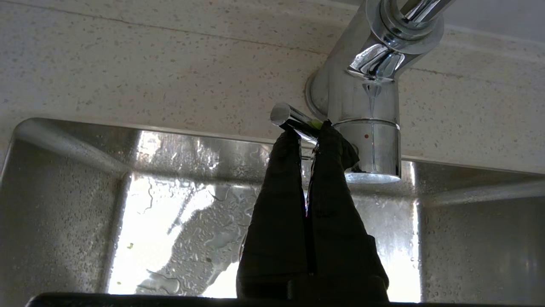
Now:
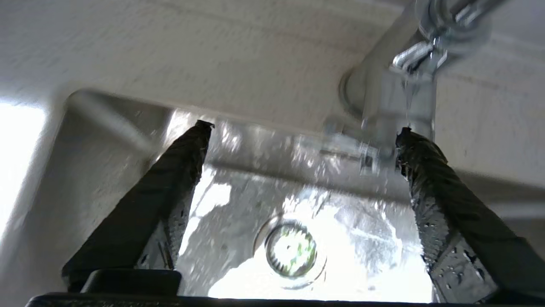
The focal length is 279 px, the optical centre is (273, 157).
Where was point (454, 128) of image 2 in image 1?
[423, 121]
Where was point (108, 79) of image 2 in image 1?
[58, 105]
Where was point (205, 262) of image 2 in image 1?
[190, 279]
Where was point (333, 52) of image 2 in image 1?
[295, 55]
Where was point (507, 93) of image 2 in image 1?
[471, 82]
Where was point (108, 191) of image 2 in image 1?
[77, 219]
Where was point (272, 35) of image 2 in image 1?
[230, 43]
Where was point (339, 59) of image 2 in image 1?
[301, 63]
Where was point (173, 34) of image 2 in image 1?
[125, 51]
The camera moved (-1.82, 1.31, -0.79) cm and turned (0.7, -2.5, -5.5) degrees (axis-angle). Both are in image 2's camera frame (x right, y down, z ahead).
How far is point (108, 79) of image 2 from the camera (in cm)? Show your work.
Match in image 1: (58, 105)
Lens distortion: small
Corrected for the turn = (58, 105) rotated by (-0.7, 2.5, 5.5) degrees = (83, 91)
Disparity in x = 83 - 108 = -25 px
Pixels from centre = 83 - 273 = -190 px
Depth = (focal length * move right - pixels from centre * move ahead) / disparity = (279 * (-1.82) - (-190) * (-0.79)) / (-25) = (-507.78 - 150.1) / (-25) = -657.88 / (-25) = 26.3 cm
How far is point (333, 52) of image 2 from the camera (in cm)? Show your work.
Match in image 1: (295, 55)
Lens distortion: small
Corrected for the turn = (295, 55) rotated by (-0.7, 2.5, 5.5) degrees = (317, 61)
Disparity in x = 317 - 333 = -16 px
Pixels from centre = 317 - 273 = 44 px
Depth = (focal length * move right - pixels from centre * move ahead) / disparity = (279 * (-1.82) - 44 * (-0.79)) / (-16) = (-507.78 - (-34.76)) / (-16) = -473.02 / (-16) = 29.6 cm
